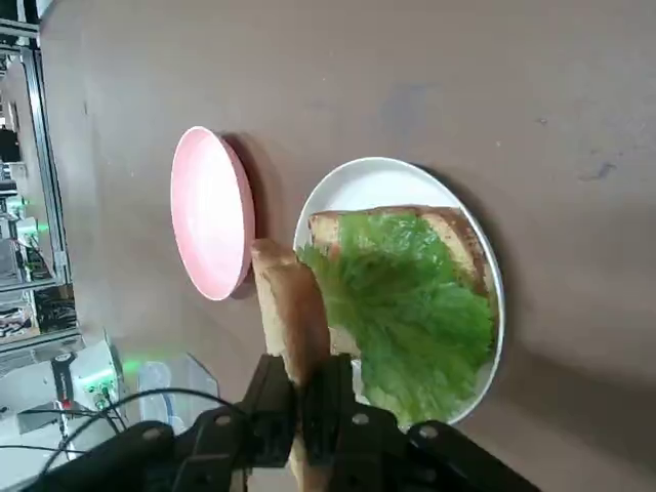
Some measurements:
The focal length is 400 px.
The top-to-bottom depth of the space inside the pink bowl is 2.2 cm.
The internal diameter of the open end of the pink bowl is 19.4 cm.
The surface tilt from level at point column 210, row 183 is 4 degrees.
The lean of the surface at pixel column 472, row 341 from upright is 61 degrees.
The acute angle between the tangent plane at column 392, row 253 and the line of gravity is 74 degrees.
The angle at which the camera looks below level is 39 degrees.
